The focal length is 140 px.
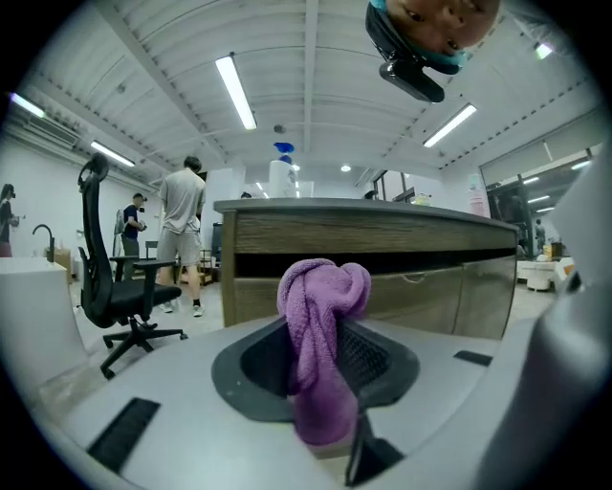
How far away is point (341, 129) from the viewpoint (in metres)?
2.247

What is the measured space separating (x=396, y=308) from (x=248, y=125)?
265.7 centimetres

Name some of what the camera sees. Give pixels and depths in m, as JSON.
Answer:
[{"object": "tabletop", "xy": [363, 207], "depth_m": 0.170}]

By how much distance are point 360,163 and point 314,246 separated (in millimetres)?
3594

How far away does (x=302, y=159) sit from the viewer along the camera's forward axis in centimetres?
292.7

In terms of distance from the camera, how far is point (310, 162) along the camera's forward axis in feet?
9.889

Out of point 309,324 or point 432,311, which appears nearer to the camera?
point 309,324

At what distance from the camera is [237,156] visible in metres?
2.847

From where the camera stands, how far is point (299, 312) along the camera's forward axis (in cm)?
8.3

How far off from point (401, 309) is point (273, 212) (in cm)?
21.6

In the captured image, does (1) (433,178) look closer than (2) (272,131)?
No

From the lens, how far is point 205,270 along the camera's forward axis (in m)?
2.541

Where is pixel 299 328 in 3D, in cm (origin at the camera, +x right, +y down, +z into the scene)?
(-0.6, 5.2, 8.1)

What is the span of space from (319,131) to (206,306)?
10.877 feet

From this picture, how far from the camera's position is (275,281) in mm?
162

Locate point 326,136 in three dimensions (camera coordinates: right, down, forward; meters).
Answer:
(0.332, -2.111, 2.440)

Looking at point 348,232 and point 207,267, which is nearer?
point 348,232

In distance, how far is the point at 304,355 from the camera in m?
0.081
